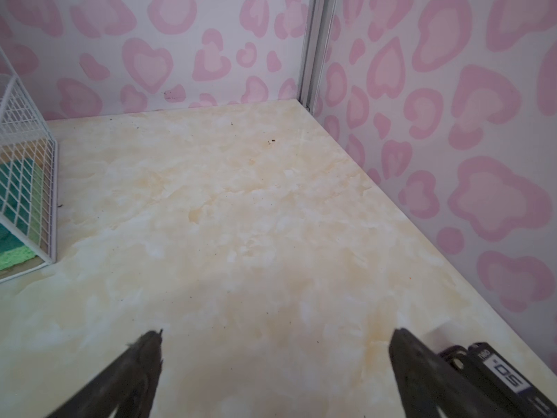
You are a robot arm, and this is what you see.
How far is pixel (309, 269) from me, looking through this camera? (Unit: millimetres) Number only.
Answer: 226
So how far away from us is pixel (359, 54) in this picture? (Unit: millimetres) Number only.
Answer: 384
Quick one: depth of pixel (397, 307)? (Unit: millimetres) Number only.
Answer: 211
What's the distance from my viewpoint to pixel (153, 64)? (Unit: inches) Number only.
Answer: 15.2
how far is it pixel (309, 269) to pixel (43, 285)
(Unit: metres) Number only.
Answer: 0.228
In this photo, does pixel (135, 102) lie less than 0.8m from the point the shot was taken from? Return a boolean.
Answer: true
